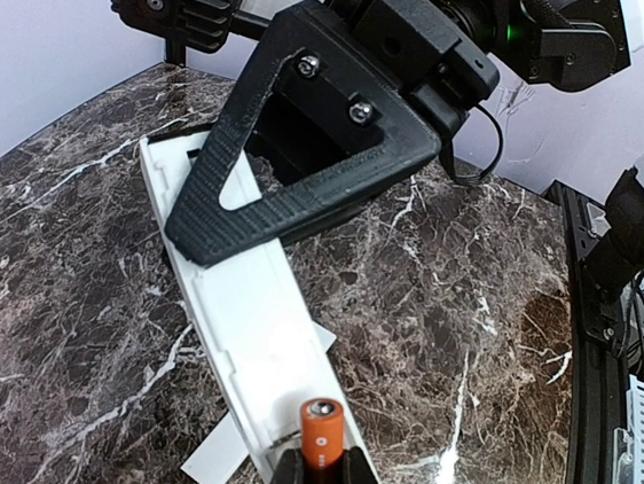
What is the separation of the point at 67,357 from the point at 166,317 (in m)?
0.09

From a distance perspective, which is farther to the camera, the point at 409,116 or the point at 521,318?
the point at 521,318

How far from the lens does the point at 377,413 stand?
26.5cm

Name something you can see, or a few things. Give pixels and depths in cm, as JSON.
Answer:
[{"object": "remote control", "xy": [238, 311], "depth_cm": 9.8}, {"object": "bench", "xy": [49, 322], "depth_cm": 26.1}, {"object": "battery", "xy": [320, 429], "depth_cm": 7.9}]

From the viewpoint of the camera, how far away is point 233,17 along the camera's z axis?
0.438 feet

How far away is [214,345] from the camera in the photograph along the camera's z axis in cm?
9.4

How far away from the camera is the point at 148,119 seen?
1.571ft

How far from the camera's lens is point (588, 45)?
14.6 cm

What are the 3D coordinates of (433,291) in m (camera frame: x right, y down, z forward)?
(0.104, 0.046, 0.356)

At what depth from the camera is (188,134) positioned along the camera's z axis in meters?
0.11

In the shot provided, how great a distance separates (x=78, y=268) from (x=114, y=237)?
47 mm

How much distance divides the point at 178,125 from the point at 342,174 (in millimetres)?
440

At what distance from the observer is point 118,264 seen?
1.030 feet

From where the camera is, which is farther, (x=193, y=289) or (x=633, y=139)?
(x=633, y=139)

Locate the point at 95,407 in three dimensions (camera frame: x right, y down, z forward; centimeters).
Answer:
(-15.8, 11.5, 22.7)

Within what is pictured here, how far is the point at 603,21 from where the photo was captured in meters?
0.15

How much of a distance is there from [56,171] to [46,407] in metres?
0.28
